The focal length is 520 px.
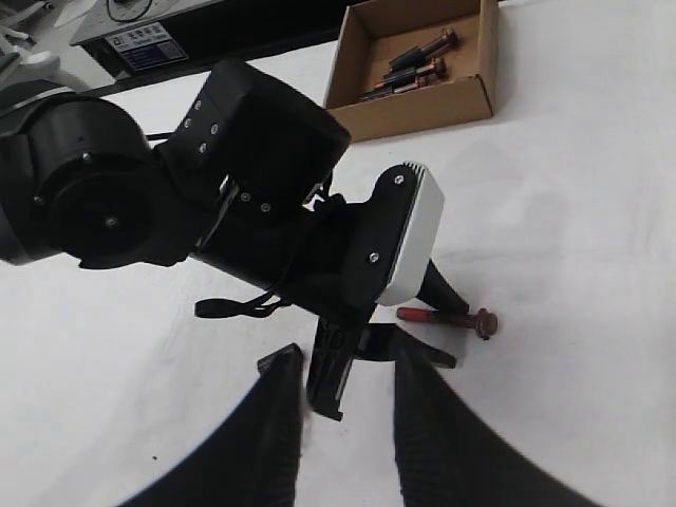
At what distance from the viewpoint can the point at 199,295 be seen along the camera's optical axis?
1.623ft

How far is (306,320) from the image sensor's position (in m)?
0.429

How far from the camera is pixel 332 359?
26.9 centimetres

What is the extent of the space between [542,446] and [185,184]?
253 millimetres

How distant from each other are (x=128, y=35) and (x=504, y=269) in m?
0.610

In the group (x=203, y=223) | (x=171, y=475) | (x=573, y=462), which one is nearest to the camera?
(x=171, y=475)

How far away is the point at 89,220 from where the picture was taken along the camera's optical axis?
0.214m

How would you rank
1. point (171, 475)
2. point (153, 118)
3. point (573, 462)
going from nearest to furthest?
point (171, 475) < point (573, 462) < point (153, 118)

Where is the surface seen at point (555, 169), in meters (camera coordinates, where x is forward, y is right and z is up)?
(0.402, 0.157, 0.046)

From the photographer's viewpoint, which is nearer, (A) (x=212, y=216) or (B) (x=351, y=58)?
(A) (x=212, y=216)

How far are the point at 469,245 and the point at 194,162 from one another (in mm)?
239

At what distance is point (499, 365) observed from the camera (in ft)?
1.133

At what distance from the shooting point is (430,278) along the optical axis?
310 millimetres

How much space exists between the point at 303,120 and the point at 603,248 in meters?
0.242

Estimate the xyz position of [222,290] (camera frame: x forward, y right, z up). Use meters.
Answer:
(0.485, -0.121, -0.058)

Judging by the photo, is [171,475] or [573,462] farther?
[573,462]

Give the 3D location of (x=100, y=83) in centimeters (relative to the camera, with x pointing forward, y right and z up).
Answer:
(83.3, -40.0, 23.1)

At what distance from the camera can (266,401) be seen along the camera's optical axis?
9.1cm

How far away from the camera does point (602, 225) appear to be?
1.195 ft

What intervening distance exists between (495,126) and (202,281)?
1.010ft

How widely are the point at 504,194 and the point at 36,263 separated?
557mm

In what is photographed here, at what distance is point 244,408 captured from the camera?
8.9cm

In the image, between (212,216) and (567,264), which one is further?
(567,264)
